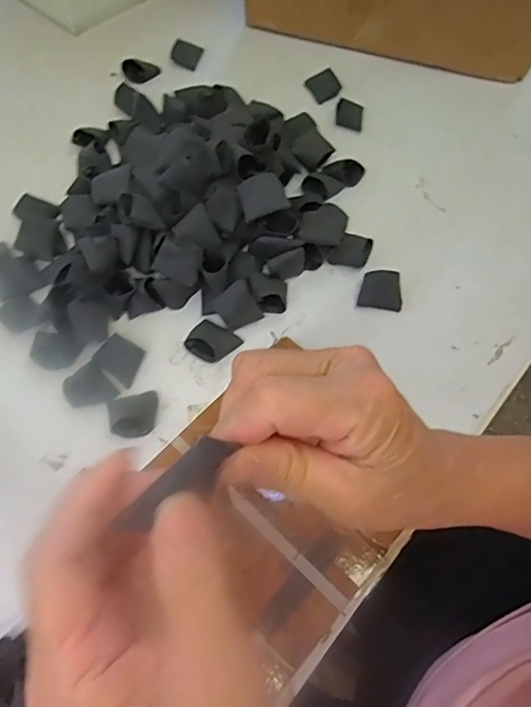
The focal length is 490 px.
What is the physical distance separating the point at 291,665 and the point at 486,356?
1.004 ft

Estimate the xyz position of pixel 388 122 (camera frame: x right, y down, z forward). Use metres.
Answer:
(0.145, -0.274, 0.580)

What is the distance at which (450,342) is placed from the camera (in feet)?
1.508

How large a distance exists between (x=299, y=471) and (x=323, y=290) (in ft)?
1.056

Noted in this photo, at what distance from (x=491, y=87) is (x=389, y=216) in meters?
0.252

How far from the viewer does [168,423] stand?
1.376 ft

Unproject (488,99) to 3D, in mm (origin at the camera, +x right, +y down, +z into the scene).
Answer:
(274, -311, 601)

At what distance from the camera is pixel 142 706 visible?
13.7cm

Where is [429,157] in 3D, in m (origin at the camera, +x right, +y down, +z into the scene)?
(0.189, -0.225, 0.563)

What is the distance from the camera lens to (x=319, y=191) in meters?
0.523

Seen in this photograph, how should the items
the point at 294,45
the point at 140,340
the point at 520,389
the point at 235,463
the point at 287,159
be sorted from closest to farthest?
the point at 235,463 < the point at 140,340 < the point at 287,159 < the point at 294,45 < the point at 520,389

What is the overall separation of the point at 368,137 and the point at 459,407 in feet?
1.101

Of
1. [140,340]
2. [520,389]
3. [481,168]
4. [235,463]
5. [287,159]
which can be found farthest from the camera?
[520,389]

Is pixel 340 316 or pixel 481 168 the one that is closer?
pixel 340 316

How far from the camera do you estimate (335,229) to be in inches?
18.86

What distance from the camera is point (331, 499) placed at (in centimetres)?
18.3

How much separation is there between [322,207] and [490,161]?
23.6cm

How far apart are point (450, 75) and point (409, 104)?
8.3 cm

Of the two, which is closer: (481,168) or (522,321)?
(522,321)

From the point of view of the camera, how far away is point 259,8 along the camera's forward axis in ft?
2.148

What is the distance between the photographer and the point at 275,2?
638 millimetres

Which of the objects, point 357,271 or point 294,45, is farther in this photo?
point 294,45

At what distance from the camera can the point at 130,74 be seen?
2.003ft
